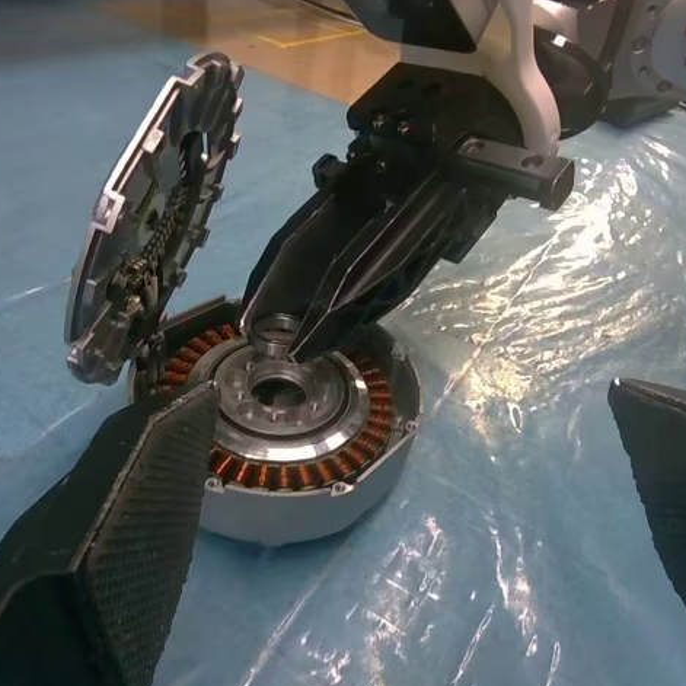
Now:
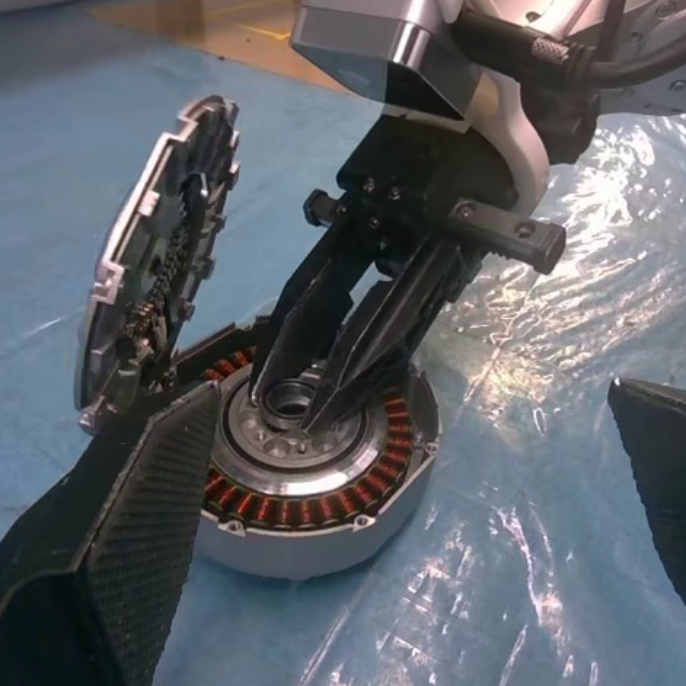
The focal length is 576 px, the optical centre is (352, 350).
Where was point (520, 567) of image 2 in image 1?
[490, 551]
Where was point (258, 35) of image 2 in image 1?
[261, 42]
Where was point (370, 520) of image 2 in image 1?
[348, 487]
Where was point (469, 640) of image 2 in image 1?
[437, 615]
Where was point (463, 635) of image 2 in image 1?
[431, 611]
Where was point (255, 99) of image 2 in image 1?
[254, 101]
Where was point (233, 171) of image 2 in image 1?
[234, 140]
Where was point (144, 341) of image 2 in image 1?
[136, 298]
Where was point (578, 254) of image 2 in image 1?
[561, 269]
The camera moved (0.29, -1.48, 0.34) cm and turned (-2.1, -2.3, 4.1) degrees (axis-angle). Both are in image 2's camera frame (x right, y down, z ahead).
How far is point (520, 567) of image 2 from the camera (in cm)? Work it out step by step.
Match in image 1: (490, 551)
Lens distortion: small
Corrected for the turn = (490, 551) rotated by (2.1, 2.3, -4.1) degrees = (526, 519)
Parallax in y = 519 - 567 = -48 px
Pixels from centre = 519 - 350 = 169 px
Depth = (focal length × move down - pixels from centre × move ahead) / parallax = (576 × (-1.48) - 169 × 0.34) / (-48) = (-852.48 - 57.46) / (-48) = -909.94 / (-48) = 19.0 cm
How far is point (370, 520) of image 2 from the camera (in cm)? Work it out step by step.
Match in image 1: (348, 487)
Lens distortion: small
Corrected for the turn = (348, 487) rotated by (2.1, 2.3, -4.1) degrees = (380, 464)
Parallax in y = 464 - 520 = -56 px
Pixels from centre = 464 - 350 = 114 px
Depth = (focal length × move down - pixels from centre × move ahead) / parallax = (576 × (-1.48) - 114 × 0.34) / (-56) = (-852.48 - 38.76) / (-56) = -891.24 / (-56) = 15.9 cm
